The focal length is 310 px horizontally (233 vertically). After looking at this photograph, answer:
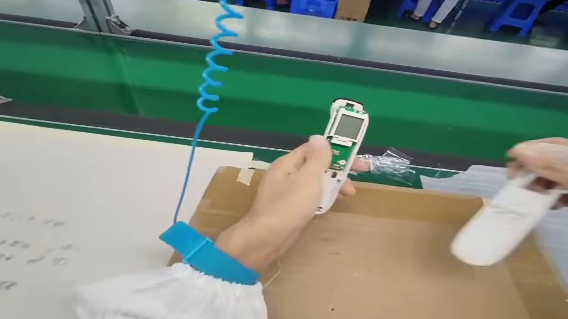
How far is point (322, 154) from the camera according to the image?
0.277 metres

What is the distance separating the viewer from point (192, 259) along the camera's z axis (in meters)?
0.225

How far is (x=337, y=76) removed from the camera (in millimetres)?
659

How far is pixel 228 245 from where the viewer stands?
225 mm

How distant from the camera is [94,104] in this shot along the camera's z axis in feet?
3.095

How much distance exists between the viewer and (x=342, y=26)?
2.871 metres

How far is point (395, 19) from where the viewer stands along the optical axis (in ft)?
12.123

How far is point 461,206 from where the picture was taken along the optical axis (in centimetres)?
36.1

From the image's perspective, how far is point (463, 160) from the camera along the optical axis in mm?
417

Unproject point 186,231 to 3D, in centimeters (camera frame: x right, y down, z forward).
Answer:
(-6.9, 6.6, 24.1)
